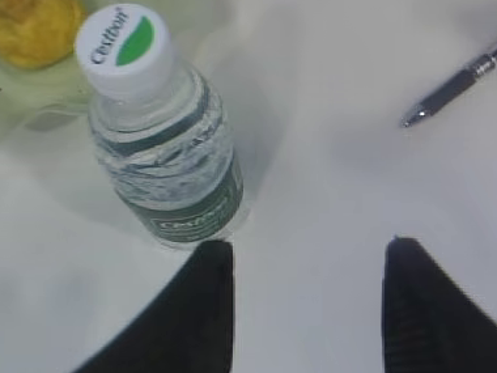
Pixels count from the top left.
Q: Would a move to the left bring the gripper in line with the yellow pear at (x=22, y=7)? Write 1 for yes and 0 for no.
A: 1
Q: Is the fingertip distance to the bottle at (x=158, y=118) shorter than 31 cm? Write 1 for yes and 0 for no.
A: 1
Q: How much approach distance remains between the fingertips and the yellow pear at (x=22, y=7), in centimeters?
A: 26.7 cm forward.
